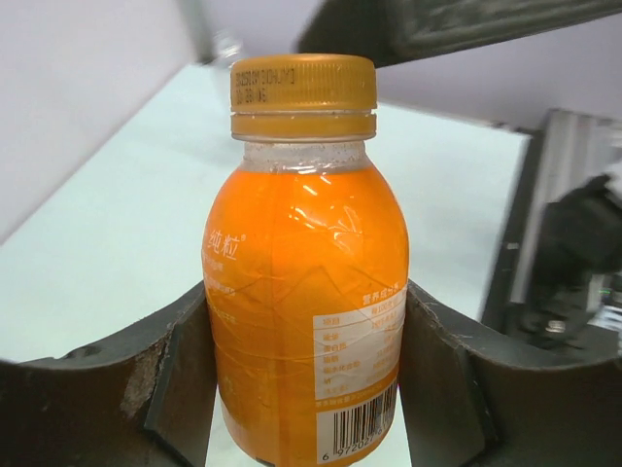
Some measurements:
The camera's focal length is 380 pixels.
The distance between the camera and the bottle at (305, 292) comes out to 3.6 inches.
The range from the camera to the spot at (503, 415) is 2.4 inches.
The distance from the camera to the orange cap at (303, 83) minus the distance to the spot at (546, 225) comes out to -13.4 inches.
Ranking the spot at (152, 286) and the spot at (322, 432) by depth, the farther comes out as the spot at (152, 286).
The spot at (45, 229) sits 24.0 inches from the camera.
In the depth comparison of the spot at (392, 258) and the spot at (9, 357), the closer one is the spot at (392, 258).
